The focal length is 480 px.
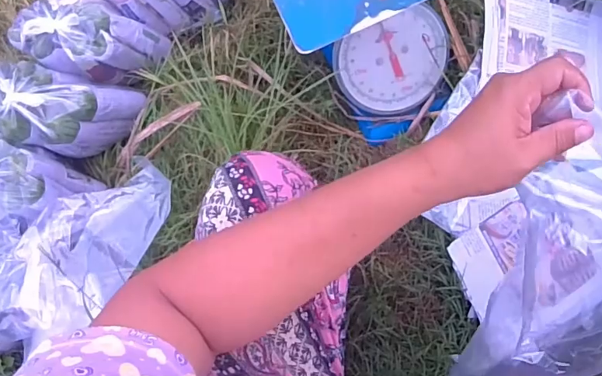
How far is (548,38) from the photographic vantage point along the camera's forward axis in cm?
75.8

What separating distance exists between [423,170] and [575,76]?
12.2cm

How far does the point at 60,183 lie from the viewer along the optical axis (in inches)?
31.13

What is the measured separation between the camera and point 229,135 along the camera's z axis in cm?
76.7

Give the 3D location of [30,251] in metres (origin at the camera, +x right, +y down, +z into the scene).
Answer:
(-0.404, 0.114, 0.643)

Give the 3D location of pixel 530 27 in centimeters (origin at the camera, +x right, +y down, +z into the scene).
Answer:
(42.4, -26.2, 75.4)

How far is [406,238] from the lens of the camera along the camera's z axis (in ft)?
2.58

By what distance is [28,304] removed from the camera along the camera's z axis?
65.2cm

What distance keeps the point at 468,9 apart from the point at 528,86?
2.029 ft

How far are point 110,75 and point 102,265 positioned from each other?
445mm

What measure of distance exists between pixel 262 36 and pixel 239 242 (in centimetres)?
63.4

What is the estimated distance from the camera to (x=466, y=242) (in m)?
0.75

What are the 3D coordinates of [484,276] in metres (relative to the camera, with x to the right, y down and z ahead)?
(0.295, 0.150, 0.719)

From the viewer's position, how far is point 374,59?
2.600ft

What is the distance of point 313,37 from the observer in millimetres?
664

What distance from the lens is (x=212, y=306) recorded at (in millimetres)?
320
